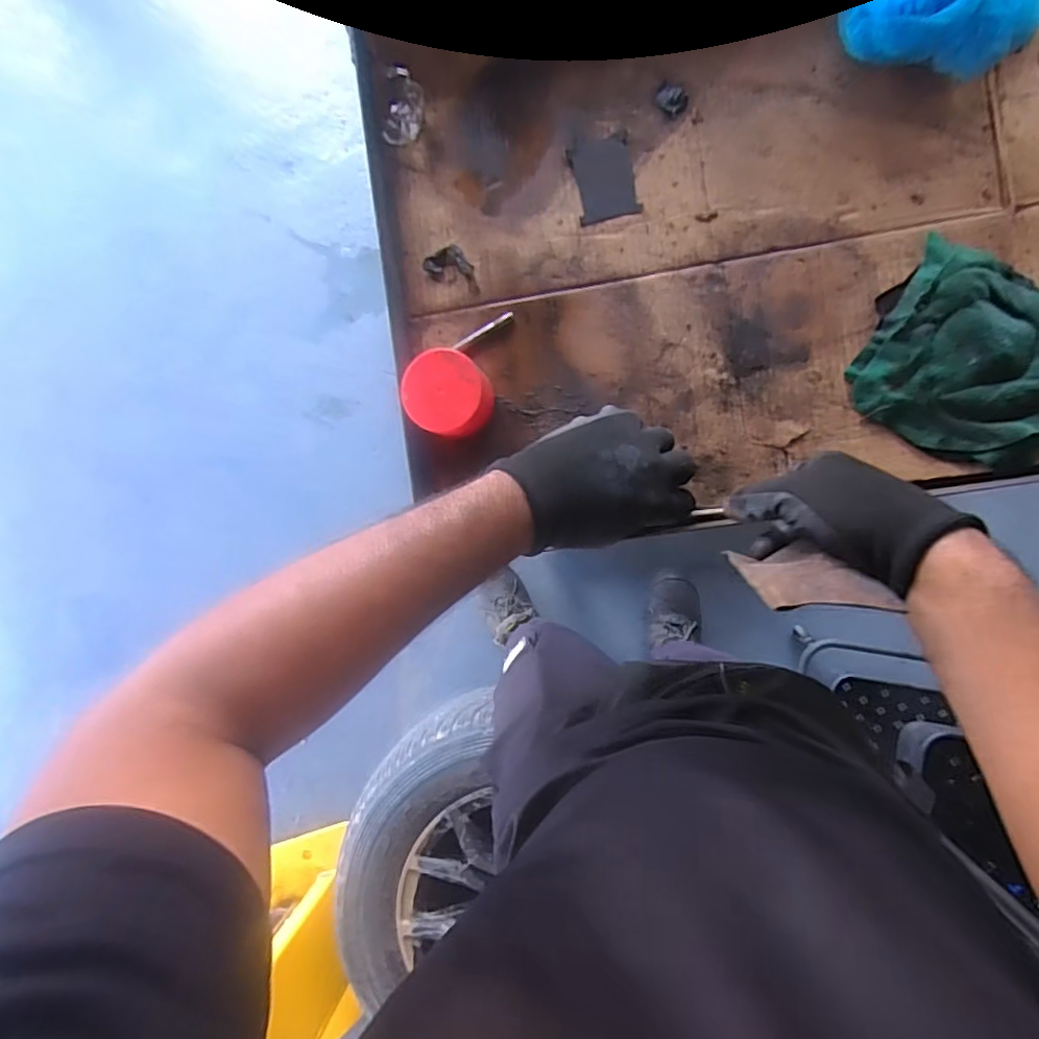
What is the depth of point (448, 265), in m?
0.505
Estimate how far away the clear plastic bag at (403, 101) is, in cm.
50.2
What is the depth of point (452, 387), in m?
0.454
